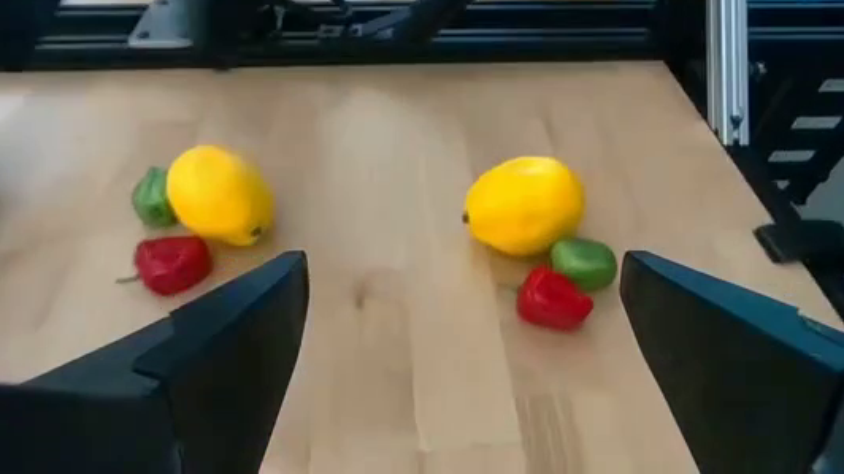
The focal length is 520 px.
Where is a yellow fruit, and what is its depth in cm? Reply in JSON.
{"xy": [527, 195], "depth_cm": 27.1}
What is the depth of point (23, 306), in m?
0.269
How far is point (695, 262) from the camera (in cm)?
29.7
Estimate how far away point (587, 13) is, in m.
0.463
